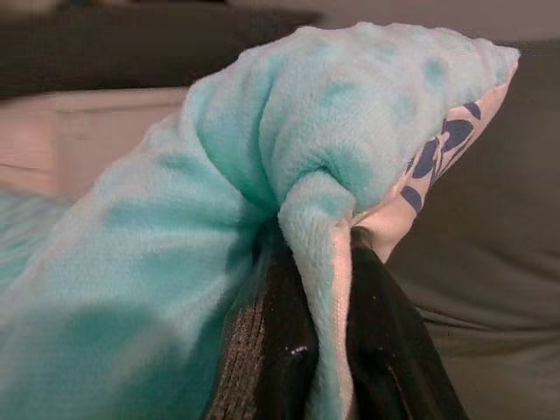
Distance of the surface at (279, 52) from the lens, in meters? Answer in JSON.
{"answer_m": 0.098}
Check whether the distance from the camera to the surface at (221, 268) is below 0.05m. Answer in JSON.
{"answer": false}
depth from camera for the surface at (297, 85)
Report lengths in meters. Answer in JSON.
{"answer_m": 0.087}
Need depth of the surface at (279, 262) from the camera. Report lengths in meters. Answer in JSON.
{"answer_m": 0.066}
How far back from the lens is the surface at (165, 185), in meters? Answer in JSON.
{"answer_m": 0.095}
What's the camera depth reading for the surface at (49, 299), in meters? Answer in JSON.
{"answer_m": 0.077}
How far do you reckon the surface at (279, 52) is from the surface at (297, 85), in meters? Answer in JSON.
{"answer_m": 0.018}
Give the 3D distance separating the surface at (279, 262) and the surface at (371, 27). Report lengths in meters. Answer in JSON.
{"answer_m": 0.103}
